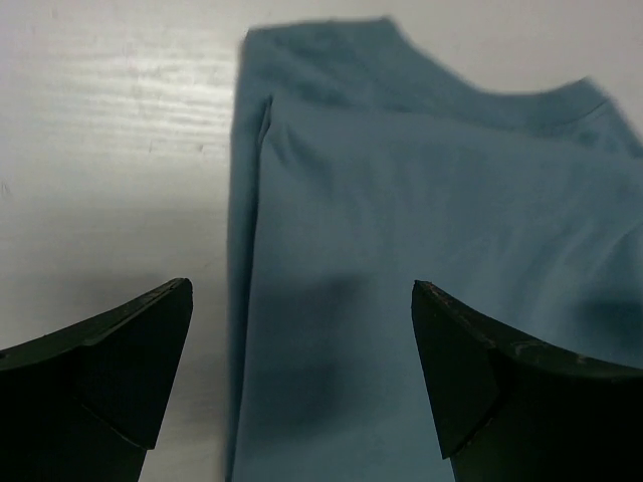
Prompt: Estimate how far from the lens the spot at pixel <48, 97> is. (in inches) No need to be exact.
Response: Maybe 6 inches.

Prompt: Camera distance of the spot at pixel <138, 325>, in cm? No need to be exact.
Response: Approximately 11 centimetres.

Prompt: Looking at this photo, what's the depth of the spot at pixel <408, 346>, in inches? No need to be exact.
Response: That's 10 inches.

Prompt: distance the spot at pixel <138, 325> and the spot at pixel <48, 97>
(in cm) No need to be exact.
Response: Roughly 12 centimetres in a straight line.

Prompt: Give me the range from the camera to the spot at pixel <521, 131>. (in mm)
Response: Estimated at 244 millimetres.

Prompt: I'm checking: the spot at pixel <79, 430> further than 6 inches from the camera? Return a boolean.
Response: false

